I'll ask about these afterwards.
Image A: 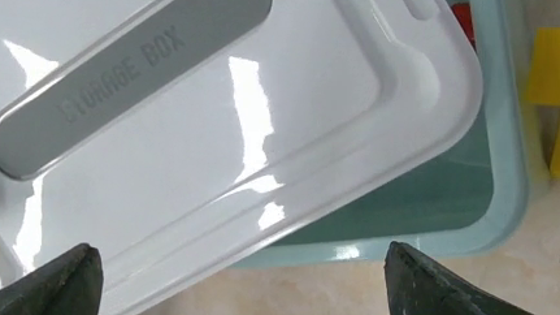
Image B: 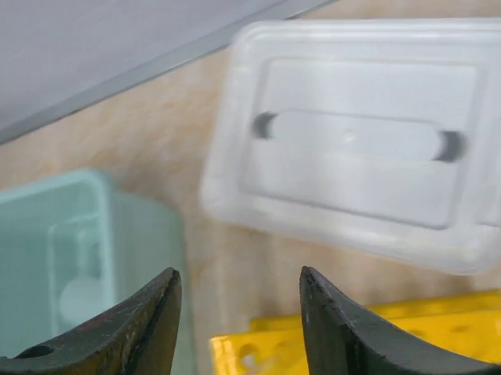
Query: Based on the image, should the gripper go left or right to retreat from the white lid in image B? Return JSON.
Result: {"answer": "left"}
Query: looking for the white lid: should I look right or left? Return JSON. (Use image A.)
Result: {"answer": "left"}
